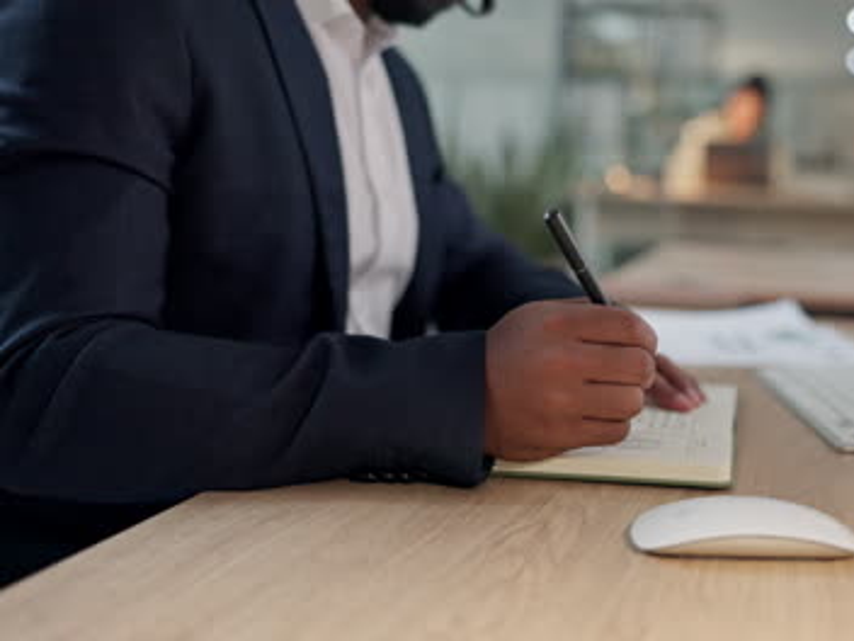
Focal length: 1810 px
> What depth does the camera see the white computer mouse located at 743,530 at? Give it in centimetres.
87.9 centimetres.
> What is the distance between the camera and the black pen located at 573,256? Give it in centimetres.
103.6 centimetres.
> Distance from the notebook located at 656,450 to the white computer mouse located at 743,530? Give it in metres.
0.160 metres.
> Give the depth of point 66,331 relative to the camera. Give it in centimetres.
97.8 centimetres.
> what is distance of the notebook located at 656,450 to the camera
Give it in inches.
40.7 inches.
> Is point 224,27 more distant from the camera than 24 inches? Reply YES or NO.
YES.
